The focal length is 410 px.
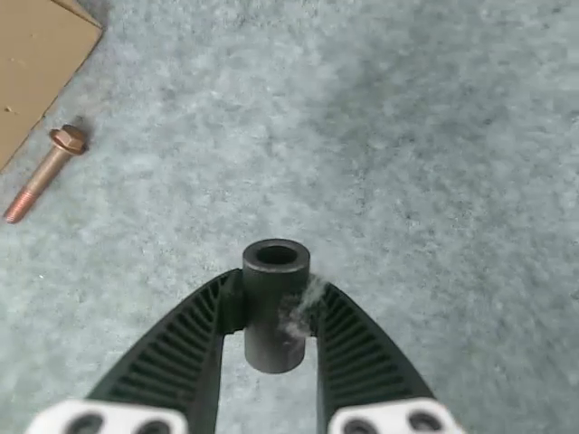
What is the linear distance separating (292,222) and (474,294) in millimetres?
95

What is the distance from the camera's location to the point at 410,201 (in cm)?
20.0

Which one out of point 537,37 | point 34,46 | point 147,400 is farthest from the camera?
point 34,46

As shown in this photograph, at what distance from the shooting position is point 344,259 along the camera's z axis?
20.8 cm

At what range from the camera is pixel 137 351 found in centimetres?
9.1

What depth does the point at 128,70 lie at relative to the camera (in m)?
0.236

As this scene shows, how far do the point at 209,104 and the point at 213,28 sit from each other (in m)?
0.041

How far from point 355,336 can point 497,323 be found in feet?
0.399

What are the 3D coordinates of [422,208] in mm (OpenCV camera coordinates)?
(60, -4, 199)

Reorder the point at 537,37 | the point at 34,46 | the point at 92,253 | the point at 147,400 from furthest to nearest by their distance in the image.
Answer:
the point at 92,253 > the point at 34,46 > the point at 537,37 > the point at 147,400

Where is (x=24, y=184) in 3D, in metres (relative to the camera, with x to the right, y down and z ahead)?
(-0.170, -0.020, 0.254)

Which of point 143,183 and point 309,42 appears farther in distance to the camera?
point 143,183

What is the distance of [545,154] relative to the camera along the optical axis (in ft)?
0.609

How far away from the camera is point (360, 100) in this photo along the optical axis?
0.671 ft

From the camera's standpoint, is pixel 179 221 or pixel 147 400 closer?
pixel 147 400

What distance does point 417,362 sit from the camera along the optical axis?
0.200m

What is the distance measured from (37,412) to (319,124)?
24.6 centimetres

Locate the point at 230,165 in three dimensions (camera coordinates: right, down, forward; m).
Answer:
(-0.037, -0.028, 0.222)

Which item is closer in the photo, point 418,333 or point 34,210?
point 418,333

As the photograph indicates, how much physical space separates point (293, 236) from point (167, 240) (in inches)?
2.89

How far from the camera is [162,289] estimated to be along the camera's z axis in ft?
0.762

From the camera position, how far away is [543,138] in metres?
0.186

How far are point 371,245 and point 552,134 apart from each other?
96 mm
